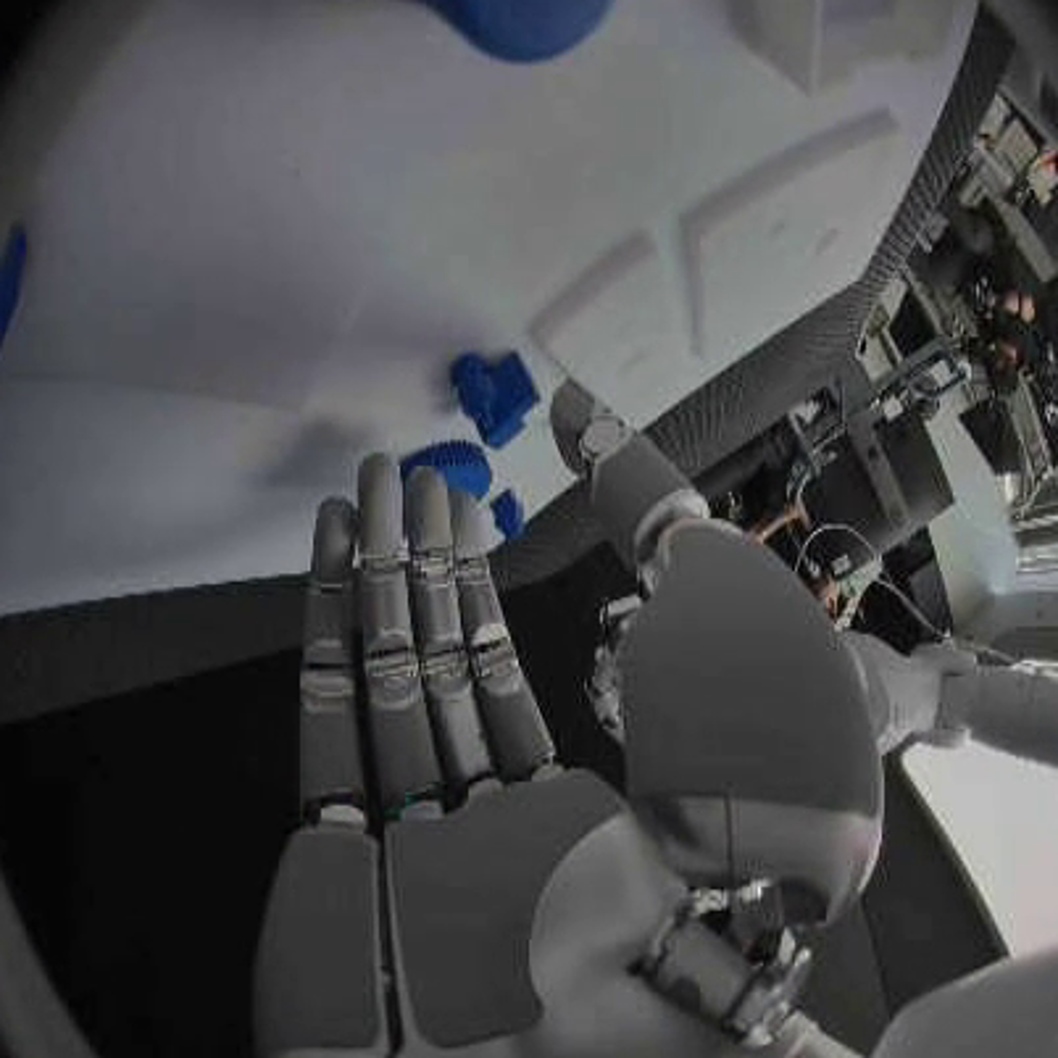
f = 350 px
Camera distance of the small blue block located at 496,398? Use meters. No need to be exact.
0.12
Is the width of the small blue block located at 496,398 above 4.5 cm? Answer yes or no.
no
